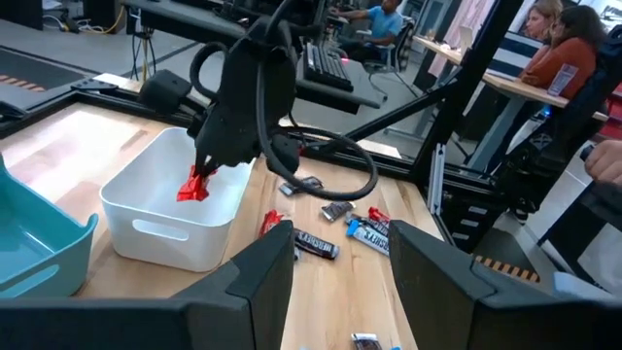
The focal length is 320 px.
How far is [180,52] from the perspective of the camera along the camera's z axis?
11.920 feet

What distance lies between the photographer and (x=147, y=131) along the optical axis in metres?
0.587

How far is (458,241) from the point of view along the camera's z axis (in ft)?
2.568

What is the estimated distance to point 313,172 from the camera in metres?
0.630

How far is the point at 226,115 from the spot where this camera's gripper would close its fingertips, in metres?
0.201

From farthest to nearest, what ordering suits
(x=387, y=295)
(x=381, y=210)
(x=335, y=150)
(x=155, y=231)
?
(x=335, y=150), (x=381, y=210), (x=387, y=295), (x=155, y=231)

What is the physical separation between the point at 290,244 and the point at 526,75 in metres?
2.436

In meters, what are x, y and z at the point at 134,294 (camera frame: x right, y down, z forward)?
(-0.184, 0.120, 0.321)

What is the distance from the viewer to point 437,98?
2.016ft

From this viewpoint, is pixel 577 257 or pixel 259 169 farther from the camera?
pixel 577 257

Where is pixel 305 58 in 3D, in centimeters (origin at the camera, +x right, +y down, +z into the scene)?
(-2.7, -39.7, 104.9)

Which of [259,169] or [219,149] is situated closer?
[219,149]

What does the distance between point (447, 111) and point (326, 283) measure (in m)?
0.430

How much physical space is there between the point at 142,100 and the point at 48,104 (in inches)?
14.34

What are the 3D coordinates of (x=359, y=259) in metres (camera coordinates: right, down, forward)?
(0.066, 0.118, 0.459)

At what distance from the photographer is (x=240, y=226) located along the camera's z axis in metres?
0.448

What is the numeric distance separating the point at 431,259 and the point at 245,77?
0.215 metres

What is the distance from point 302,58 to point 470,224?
735 mm

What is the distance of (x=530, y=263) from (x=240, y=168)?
2299mm

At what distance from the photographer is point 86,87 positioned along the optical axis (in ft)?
2.057

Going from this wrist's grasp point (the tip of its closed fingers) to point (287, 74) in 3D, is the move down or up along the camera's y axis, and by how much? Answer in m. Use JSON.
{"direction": "up", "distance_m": 0.101}

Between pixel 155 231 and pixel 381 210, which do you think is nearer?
pixel 155 231

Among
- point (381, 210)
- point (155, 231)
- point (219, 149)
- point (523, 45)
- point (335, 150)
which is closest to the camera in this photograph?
point (219, 149)

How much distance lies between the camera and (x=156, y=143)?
43.0 cm

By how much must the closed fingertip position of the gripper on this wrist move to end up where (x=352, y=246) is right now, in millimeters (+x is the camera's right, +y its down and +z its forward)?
(48, 85, 368)

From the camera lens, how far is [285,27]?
250 mm

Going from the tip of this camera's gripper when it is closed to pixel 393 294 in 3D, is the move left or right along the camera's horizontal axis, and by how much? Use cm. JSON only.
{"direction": "right", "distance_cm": 9.6}
